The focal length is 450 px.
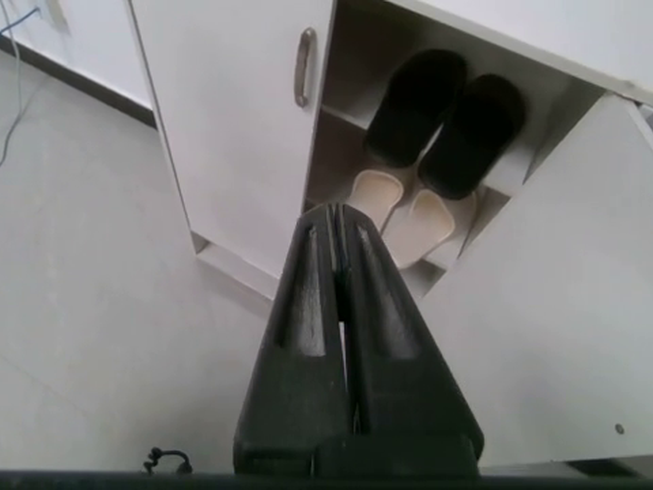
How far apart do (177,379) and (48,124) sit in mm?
889

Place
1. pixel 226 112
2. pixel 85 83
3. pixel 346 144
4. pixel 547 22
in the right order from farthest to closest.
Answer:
pixel 85 83 → pixel 346 144 → pixel 226 112 → pixel 547 22

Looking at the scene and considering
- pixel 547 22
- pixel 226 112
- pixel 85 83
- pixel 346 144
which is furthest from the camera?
pixel 85 83

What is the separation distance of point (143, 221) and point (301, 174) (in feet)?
2.375

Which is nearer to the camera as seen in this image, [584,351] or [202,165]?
[584,351]

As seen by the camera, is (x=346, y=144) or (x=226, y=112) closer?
(x=226, y=112)

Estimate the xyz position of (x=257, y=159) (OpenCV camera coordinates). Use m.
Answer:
(-0.107, -0.131, 0.686)

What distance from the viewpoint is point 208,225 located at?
970 millimetres

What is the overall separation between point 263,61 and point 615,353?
0.464 metres

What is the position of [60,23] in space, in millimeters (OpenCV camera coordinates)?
(-716, -596, 1160)

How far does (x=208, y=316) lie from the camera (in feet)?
3.673

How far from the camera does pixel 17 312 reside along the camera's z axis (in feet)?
3.524

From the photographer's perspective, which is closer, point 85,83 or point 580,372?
point 580,372

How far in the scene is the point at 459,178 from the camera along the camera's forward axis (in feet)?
1.936

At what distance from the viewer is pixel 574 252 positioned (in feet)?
1.447

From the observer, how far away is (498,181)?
0.611 metres

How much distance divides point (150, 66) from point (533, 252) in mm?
551

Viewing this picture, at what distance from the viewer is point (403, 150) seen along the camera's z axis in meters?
0.600

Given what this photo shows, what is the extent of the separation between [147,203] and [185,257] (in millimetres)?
207

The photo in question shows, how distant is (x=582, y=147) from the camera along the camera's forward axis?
41.7 centimetres

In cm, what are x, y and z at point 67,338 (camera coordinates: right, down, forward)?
(-63.5, 22.8, 106.1)

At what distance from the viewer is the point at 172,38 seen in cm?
55.5

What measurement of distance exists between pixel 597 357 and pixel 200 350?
34.65 inches
